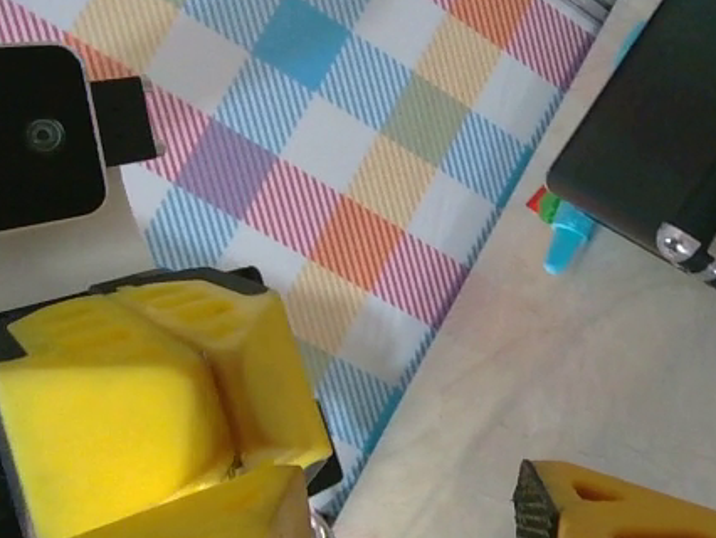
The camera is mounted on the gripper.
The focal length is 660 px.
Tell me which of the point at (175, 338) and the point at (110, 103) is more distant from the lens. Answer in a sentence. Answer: I think the point at (110, 103).
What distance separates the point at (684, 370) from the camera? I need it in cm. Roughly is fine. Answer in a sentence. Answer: It's 36 cm away.
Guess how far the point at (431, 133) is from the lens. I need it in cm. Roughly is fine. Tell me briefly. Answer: Somewhere near 81 cm.
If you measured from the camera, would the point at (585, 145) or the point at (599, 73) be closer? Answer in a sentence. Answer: The closer one is the point at (585, 145).
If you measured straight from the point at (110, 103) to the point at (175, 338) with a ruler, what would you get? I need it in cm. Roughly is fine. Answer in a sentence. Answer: I get 9 cm.
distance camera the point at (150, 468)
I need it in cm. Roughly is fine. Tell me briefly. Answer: 10 cm, roughly.
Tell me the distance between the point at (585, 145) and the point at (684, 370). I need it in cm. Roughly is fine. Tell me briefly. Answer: Close to 18 cm.
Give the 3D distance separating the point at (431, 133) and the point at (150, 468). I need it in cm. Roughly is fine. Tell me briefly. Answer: Roughly 75 cm.
